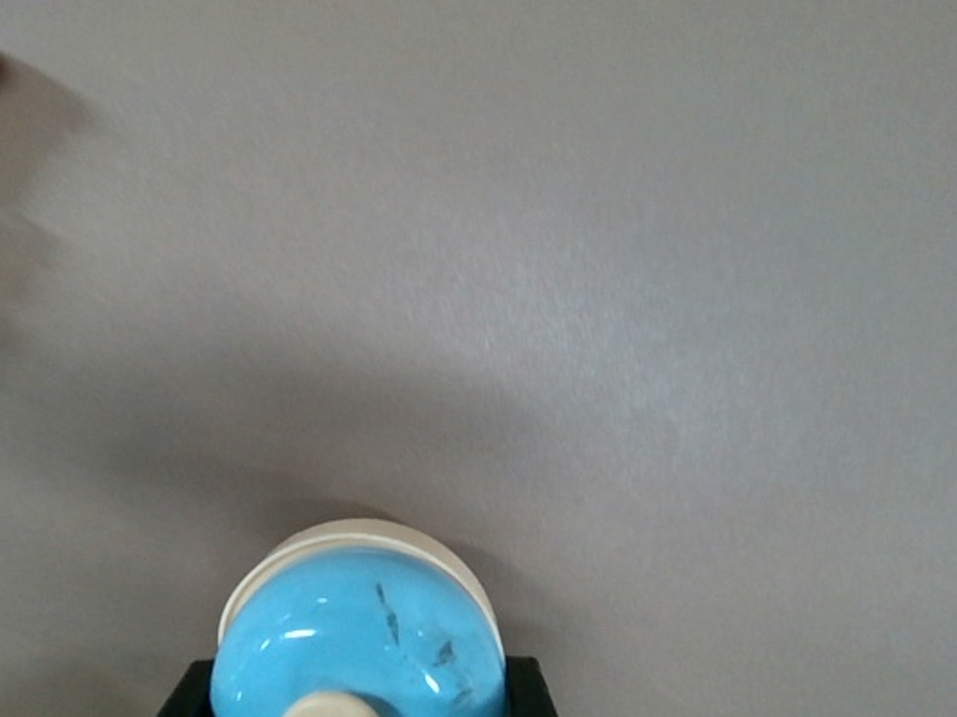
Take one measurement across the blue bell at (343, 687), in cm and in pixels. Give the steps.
Actual span ≈ 5.5 cm
Edge pixels: (211, 687), (503, 687)
Span in the image = 503 - 211 = 292 px
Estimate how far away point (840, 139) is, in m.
0.167
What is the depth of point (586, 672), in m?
0.179
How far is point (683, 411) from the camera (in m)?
0.173
